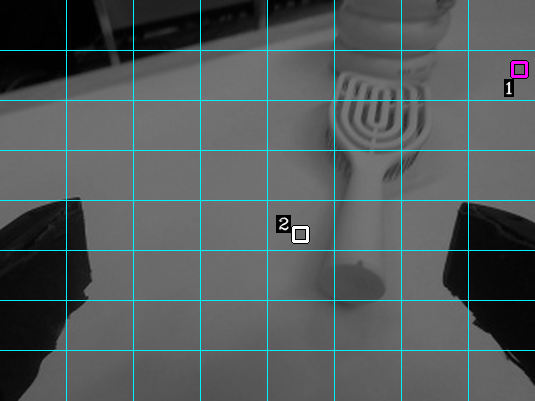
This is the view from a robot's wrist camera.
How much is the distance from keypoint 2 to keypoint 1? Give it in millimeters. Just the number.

329

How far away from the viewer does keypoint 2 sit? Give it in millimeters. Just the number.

234

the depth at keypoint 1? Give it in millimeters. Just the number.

399

